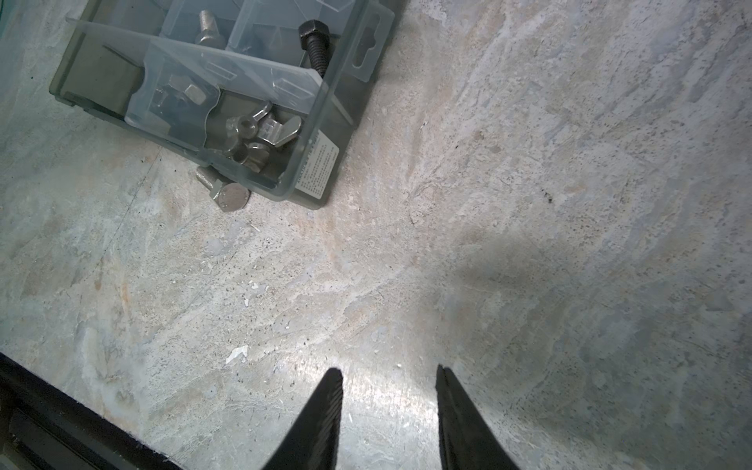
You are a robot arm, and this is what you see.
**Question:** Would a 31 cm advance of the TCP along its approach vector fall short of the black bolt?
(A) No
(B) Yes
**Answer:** (A) No

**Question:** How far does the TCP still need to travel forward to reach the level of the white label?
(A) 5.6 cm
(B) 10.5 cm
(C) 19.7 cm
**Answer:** (B) 10.5 cm

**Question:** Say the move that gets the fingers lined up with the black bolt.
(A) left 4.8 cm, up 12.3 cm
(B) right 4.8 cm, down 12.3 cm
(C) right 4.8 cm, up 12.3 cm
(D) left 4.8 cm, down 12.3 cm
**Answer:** (A) left 4.8 cm, up 12.3 cm

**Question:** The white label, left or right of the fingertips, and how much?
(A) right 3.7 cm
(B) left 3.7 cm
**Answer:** (B) left 3.7 cm

